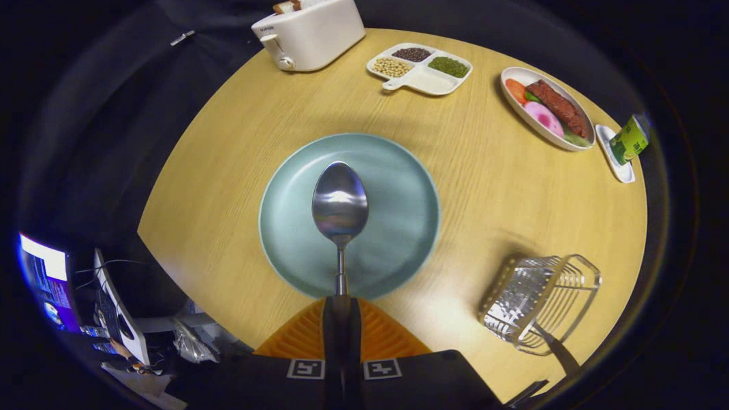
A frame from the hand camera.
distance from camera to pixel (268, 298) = 23.8cm.
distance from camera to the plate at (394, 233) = 23.4cm.
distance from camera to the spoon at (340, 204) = 15.3cm.
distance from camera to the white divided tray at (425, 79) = 29.4cm.
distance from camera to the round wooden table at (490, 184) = 23.9cm.
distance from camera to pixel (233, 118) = 34.2cm.
